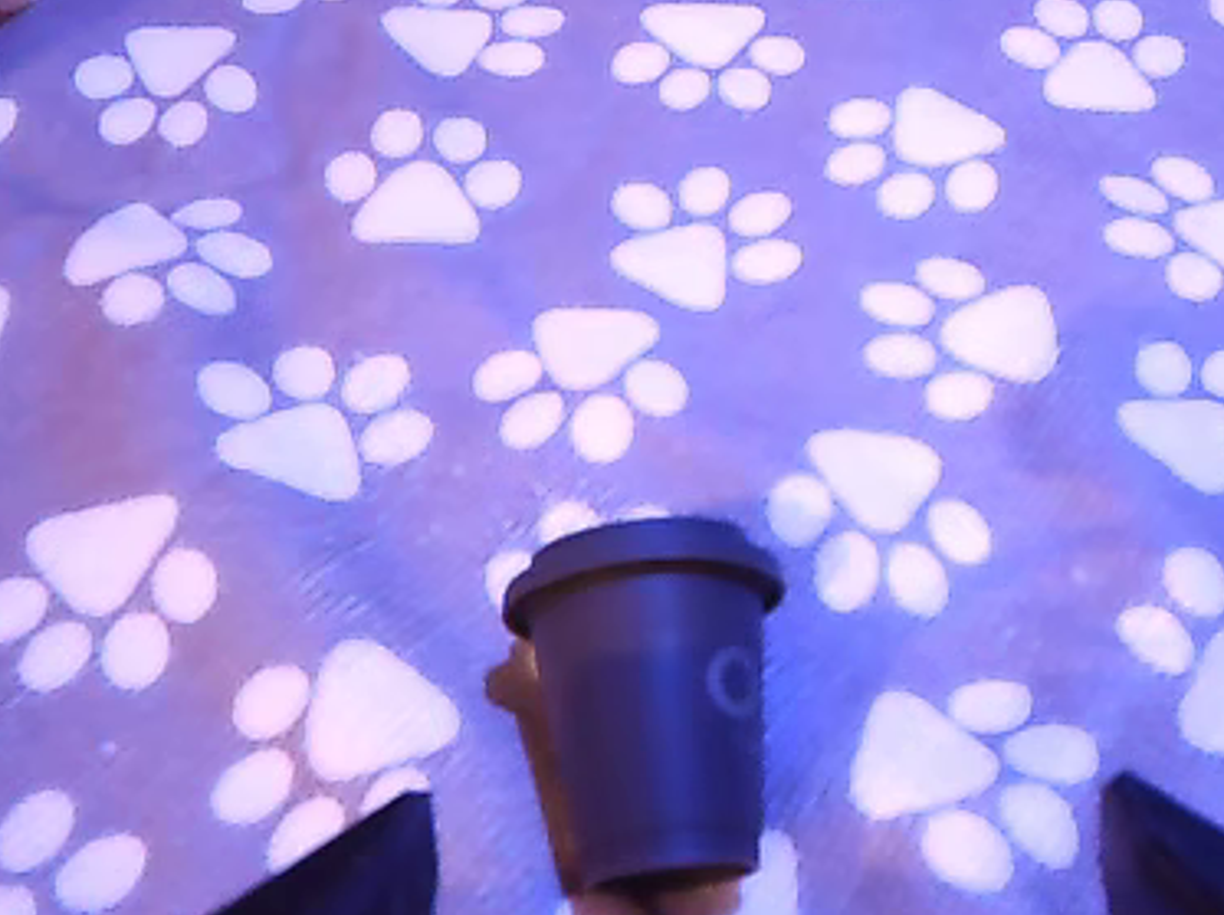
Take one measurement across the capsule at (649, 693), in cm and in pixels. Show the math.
Physical span ≈ 4.2 cm
Endpoints: (637, 519), (662, 875)
Span in pixels = √((662 - 637)² + (875 - 519)²) = 357 px
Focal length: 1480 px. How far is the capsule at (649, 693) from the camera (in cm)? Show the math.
Distance from the camera = focal length · physical span / span in pixels = 1480 · 4.2 / 357 = 17.4 cm
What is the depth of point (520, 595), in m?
0.182
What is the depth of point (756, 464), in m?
0.222
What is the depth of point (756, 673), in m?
0.183
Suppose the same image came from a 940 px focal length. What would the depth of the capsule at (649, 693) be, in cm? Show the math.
Distance from the camera = focal length · physical span / span in pixels = 940 · 4.2 / 357 = 11.1 cm
